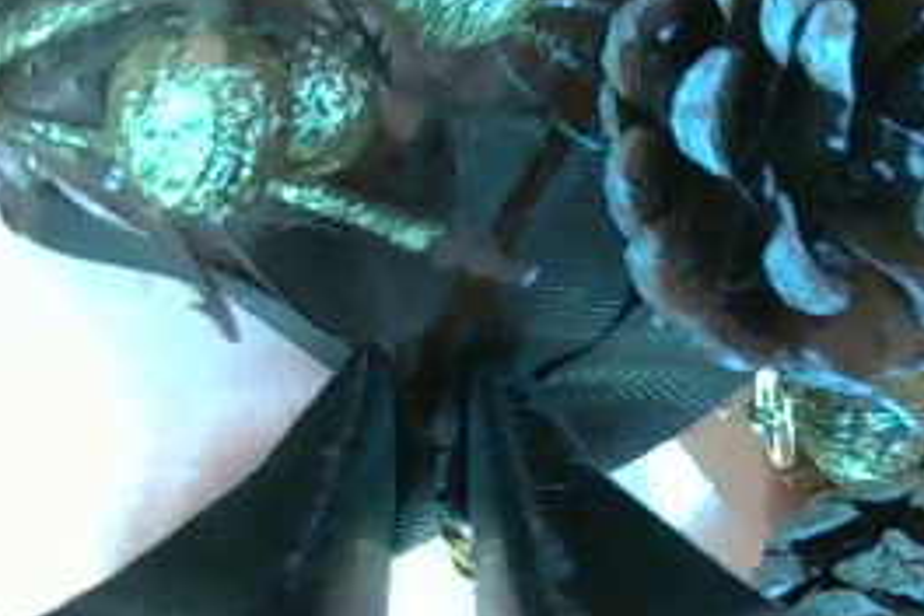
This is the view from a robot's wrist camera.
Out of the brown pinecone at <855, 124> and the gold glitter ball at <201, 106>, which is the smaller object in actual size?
gold glitter ball

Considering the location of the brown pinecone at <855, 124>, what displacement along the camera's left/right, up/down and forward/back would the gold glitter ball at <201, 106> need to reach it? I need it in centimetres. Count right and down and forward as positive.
[5.0, 0.1, 0.7]

